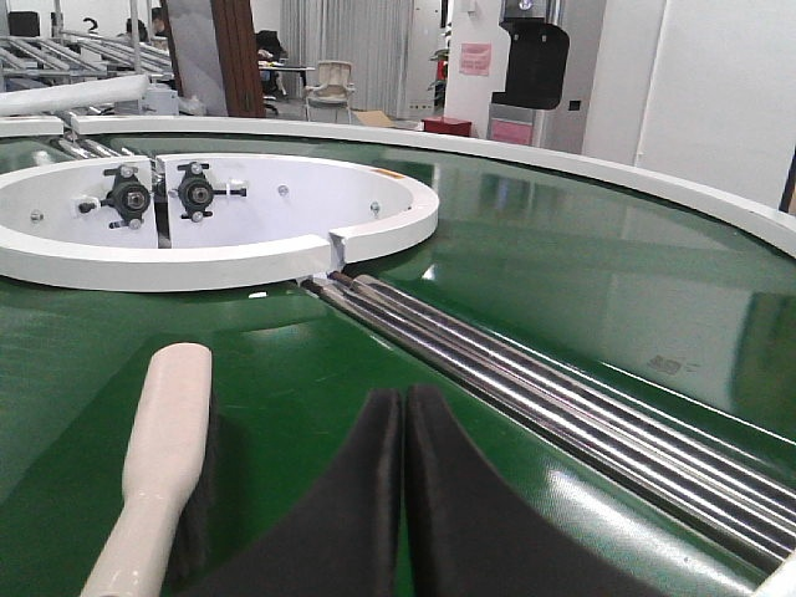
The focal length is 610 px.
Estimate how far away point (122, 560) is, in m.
0.218
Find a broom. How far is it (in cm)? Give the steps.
Pixel: (162, 448)
Edge pixels: (123, 465), (195, 487)
Size in the image = √((195 - 123)² + (487 - 465)²) = 75 px
Actual size ≈ 3.7 cm
Distance = focal length · actual size / size in the image = 610 · 3.7 / 75 = 30.1 cm
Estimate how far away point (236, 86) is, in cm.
206.5
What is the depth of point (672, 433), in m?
0.444
